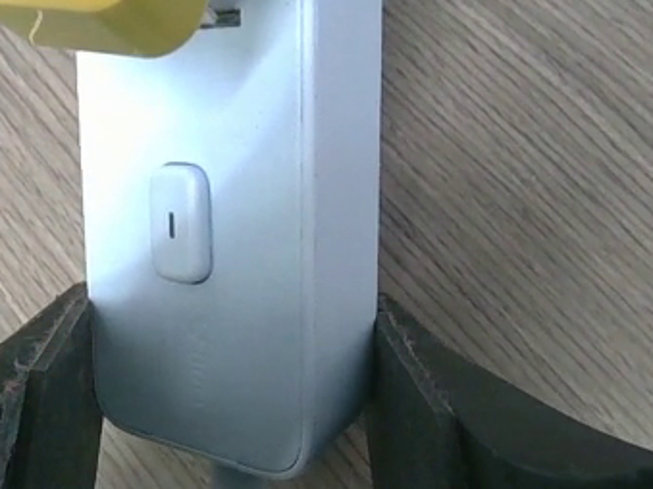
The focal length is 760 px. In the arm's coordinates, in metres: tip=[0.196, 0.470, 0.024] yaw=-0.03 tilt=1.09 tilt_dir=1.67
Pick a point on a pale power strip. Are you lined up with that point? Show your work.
Pale power strip: at (232, 128)
Where the gripper would land if it went straight down: (239, 313)
Gap right in the picture ≈ 0.010 m
Gap up in the picture ≈ 0.023 m
Picture right, in the arm's axes = (cos(yaw), sin(yaw)) = (cos(-0.03), sin(-0.03)) = (1.000, -0.030)
Picture up, in the arm's axes = (-sin(yaw), cos(yaw)) = (0.030, 1.000)
Move = gap right × picture right + gap up × picture up = 0.010 × (1.000, -0.030) + 0.023 × (0.030, 1.000) = (0.011, 0.023) m
Target = tip + move = (0.196, 0.470) + (0.011, 0.023) = (0.207, 0.493) m
Length of the move = √(0.011² + 0.023²) = 0.025 m
Lined up (within 0.02 m)? 0.025 ≥ 0.02, so no
